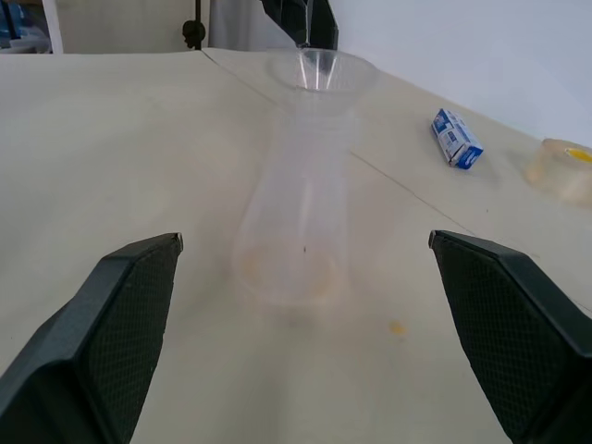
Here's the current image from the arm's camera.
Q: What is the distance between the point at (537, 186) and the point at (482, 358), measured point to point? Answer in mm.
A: 519
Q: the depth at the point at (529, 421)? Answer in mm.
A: 63
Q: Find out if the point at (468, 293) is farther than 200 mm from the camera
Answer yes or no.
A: No
